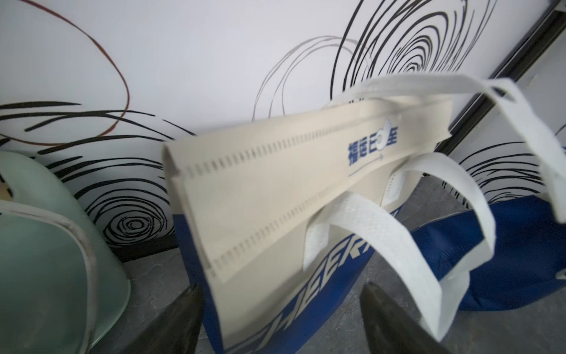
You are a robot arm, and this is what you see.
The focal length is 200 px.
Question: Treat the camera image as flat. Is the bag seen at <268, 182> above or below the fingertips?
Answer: The bag seen at <268, 182> appears above the fingertips in the camera image.

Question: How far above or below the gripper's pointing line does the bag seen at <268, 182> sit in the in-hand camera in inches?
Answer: 2.3 in up in the tool frame.

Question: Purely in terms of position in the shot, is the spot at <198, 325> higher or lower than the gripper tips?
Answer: The spot at <198, 325> is lower in the shot.

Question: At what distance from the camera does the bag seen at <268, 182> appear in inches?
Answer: It's 2.5 in away.

